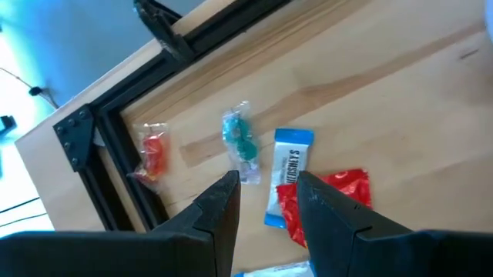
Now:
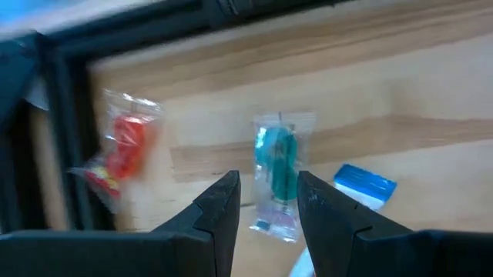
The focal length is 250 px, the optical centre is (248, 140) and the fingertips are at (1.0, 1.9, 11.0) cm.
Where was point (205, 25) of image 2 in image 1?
[172, 70]
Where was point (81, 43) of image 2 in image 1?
[111, 101]
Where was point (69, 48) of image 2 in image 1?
[106, 106]
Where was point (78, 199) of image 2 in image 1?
[136, 191]
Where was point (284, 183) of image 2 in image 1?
[243, 149]
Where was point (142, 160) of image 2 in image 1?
[165, 159]
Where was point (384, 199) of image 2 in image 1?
[309, 144]
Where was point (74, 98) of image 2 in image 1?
[117, 134]
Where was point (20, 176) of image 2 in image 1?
[103, 186]
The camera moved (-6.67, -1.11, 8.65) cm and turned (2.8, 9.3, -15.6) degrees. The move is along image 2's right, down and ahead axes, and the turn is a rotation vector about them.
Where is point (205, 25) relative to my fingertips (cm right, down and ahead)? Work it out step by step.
In image 1: (172, 70)
Lens distortion: small
Without the rotation = (172, 70) rotated by (-2.8, -9.3, 15.6) degrees = (149, 55)
Parallax in x = 149 - 205 = -56 px
Pixels from centre = 149 - 248 = -99 px
Depth = (focal length * move right - pixels from centre * move ahead) / parallax = (250 * (-6.67) - (-99) * 8.65) / (-56) = (-1667.5 - (-856.35)) / (-56) = -811.15 / (-56) = 14.5 cm
Right of the camera = (x - centre x) * depth / focal length = (205 - 248) * 14.5 / 250 = -2.5 cm
Down from the camera = (y - centre y) * depth / focal length = (25 - 140) * 14.5 / 250 = -6.7 cm
Offset = (right, down, depth) - fingertips = (-2.5, -6.7, 14.5) - (1.0, 1.9, 11.0) = (-3.5, -8.6, 3.5) cm
Between the fingers? no
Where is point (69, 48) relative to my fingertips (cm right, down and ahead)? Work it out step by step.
In image 1: (106, 106)
Lens distortion: small
Without the rotation = (106, 106) rotated by (-2.8, -9.3, 15.6) degrees = (64, 69)
Parallax in y = 69 - 48 = 21 px
Pixels from centre = 69 - 140 = -71 px
Depth = (focal length * move down - pixels from centre * move ahead) / parallax = (250 * (-1.11) - (-71) * 8.65) / 21 = (-277.5 - (-614.15)) / 21 = 336.65 / 21 = 16.0 cm
Right of the camera ~ -11.6 cm
Down from the camera ~ -6.0 cm
Offset = (right, down, depth) - fingertips = (-11.6, -6.0, 16.0) - (1.0, 1.9, 11.0) = (-12.6, -7.9, 5.0) cm
Between the fingers? no
